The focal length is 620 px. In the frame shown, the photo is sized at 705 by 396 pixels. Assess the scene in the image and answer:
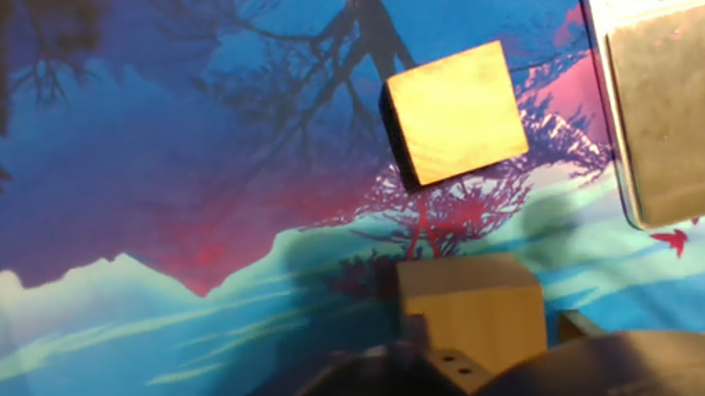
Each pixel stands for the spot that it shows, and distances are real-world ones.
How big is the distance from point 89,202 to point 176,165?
0.046m

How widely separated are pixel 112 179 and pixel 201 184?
0.042 metres

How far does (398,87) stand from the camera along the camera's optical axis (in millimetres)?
257

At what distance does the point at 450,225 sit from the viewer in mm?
316

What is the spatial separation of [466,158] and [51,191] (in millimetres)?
200

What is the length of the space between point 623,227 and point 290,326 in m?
0.177

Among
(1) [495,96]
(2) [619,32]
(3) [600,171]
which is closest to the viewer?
(1) [495,96]

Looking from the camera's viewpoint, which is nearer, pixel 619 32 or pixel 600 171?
pixel 619 32

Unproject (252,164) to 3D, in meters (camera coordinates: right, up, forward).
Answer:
(-0.049, 0.017, 0.311)

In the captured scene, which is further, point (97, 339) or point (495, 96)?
point (97, 339)

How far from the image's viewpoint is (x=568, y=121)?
0.999ft

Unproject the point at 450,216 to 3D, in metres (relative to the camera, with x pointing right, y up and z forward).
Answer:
(0.050, -0.010, 0.315)

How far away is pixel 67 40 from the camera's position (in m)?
0.303

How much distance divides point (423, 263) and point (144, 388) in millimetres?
154

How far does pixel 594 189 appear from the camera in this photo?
0.310 m

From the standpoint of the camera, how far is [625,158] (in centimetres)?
29.8

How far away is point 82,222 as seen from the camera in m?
0.315

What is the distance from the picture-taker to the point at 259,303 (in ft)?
1.051

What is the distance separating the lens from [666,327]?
1.054 ft

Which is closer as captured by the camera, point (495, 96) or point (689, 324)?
point (495, 96)

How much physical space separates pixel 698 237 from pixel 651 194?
4.2 cm

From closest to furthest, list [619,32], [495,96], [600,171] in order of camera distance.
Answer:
[495,96] → [619,32] → [600,171]

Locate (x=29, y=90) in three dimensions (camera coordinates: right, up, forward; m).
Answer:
(-0.153, 0.051, 0.306)
